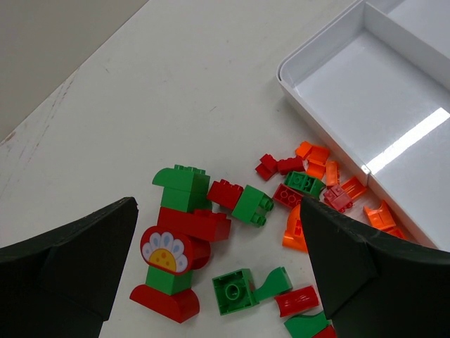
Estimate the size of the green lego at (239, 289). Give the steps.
Actual size ≈ 3.4 cm
Edges: (216, 296), (253, 286)
Apparent size = √((253 − 216)² + (296 − 286)²) = 38 px
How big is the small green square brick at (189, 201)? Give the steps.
Actual size ≈ 5.2 cm
Edges: (161, 197), (211, 205)
Apparent size = √((211 − 161)² + (205 − 197)²) = 51 px
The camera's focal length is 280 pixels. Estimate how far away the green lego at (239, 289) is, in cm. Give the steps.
Depth = focal length × actual size ÷ apparent size = 280 × 3.4 ÷ 38 = 25.1 cm
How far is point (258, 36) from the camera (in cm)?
33.9
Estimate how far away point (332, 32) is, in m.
0.259
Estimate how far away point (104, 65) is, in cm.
45.4
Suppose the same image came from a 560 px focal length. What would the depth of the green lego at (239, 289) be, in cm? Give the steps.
Depth = focal length × actual size ÷ apparent size = 560 × 3.4 ÷ 38 = 50.1 cm
